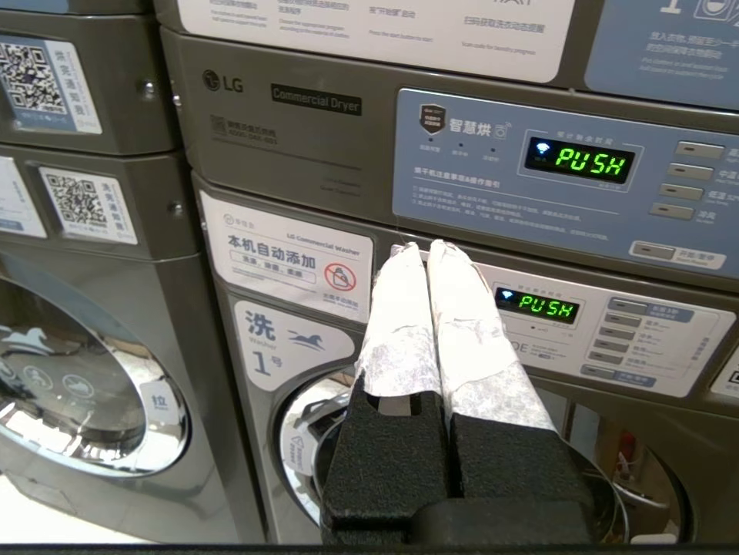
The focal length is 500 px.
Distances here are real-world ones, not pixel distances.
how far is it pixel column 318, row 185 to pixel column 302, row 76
0.089 metres
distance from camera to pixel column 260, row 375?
0.634 metres
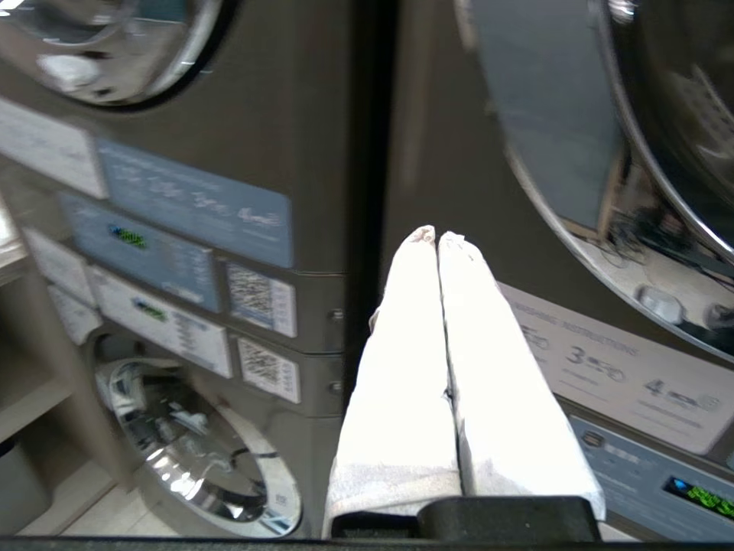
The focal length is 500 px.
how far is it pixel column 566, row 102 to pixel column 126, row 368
0.973 metres
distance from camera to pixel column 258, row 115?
0.477 metres
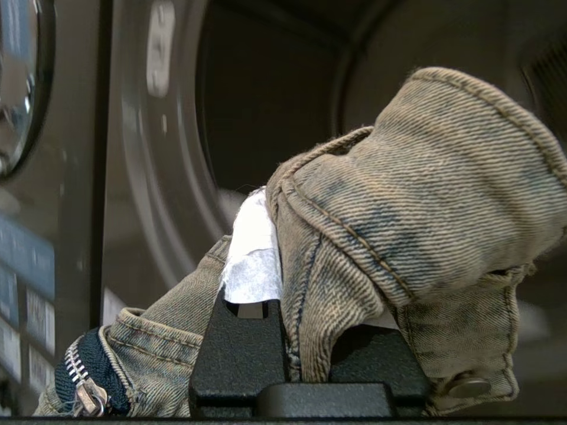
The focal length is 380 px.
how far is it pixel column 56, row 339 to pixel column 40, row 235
0.192 metres
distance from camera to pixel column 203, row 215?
0.394 metres
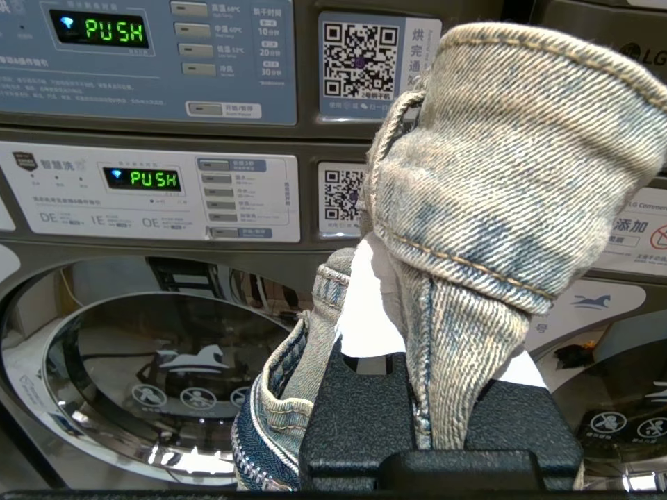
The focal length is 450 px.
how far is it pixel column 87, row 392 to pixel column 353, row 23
0.659 metres
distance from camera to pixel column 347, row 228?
0.491 metres
